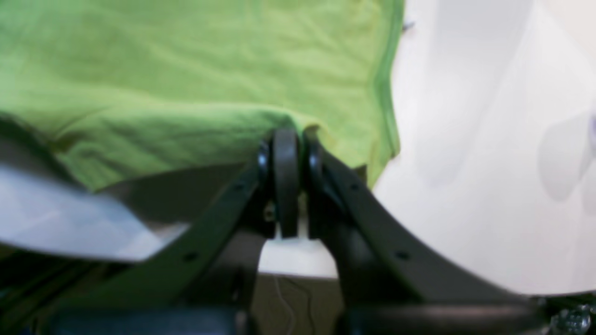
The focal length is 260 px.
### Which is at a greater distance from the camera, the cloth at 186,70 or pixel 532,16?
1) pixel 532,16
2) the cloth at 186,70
1)

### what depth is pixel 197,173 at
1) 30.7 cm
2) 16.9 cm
2)

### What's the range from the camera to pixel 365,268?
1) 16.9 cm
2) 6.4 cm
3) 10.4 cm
2)

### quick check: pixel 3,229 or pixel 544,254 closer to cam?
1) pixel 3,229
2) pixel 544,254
1)

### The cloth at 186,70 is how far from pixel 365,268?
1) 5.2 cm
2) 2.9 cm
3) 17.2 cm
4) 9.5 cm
3)

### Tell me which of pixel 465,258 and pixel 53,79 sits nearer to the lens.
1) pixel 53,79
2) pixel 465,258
1)

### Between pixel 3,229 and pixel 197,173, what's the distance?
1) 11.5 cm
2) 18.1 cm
1)

